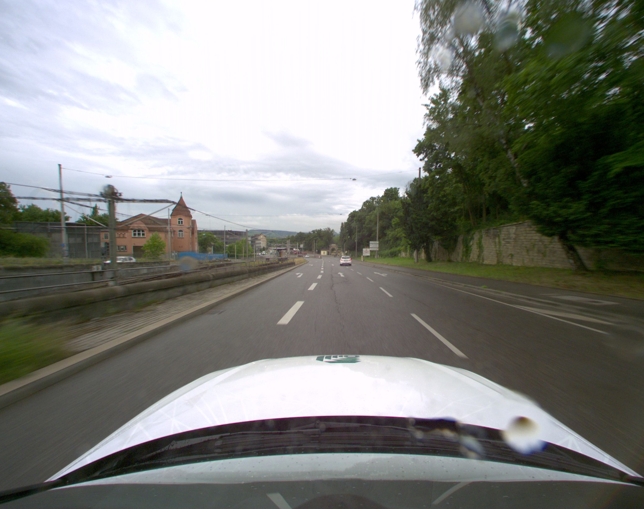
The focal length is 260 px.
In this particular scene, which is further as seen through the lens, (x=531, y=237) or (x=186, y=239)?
(x=186, y=239)

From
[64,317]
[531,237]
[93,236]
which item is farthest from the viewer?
[93,236]

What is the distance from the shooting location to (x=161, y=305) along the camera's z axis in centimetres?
762

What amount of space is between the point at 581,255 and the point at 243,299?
1733 cm

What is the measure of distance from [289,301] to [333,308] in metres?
1.89

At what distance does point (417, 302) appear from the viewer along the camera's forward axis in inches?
325

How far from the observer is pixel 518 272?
14.8 meters

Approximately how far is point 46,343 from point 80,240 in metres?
64.4

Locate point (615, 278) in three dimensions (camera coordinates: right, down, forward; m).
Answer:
(11.70, 0.94, 9.98)

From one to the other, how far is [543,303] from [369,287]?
250 inches

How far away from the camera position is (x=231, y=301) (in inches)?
349

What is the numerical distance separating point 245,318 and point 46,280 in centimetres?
2299

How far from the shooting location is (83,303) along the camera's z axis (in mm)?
5879

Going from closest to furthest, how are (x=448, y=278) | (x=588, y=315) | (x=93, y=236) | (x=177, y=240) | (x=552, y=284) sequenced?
(x=588, y=315), (x=552, y=284), (x=448, y=278), (x=93, y=236), (x=177, y=240)

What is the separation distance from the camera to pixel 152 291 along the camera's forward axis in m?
8.00

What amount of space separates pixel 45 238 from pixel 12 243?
14.9ft

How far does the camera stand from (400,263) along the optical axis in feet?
102

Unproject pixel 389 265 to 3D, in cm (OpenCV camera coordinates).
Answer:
(804, 131, 3068)

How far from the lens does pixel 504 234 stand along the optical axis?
19709mm

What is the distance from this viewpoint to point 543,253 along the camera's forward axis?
52.8ft

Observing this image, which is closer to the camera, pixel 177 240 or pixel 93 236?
pixel 93 236

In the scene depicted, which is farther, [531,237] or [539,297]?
[531,237]

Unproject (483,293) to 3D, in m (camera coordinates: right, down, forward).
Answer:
(6.12, 1.46, 9.74)
